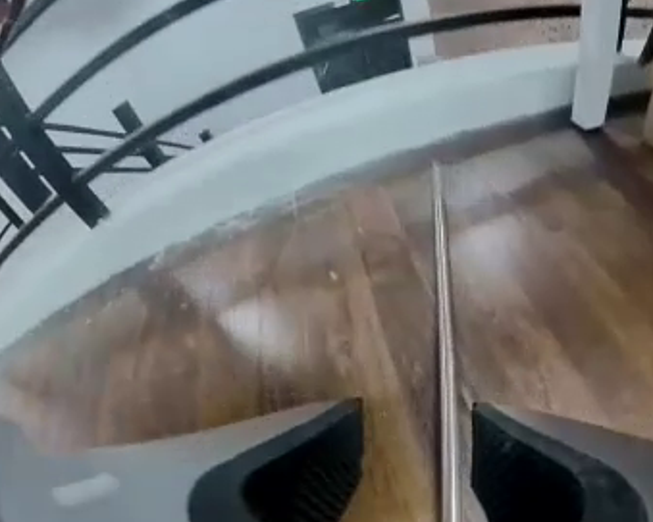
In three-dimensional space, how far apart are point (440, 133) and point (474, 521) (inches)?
23.7 inches

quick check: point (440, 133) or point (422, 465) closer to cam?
point (422, 465)

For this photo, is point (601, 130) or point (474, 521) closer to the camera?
point (474, 521)

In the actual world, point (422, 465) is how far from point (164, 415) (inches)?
13.3 inches

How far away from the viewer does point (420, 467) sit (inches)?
8.5 inches

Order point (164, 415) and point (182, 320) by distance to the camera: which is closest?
point (164, 415)

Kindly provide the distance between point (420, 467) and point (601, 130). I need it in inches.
26.2 inches

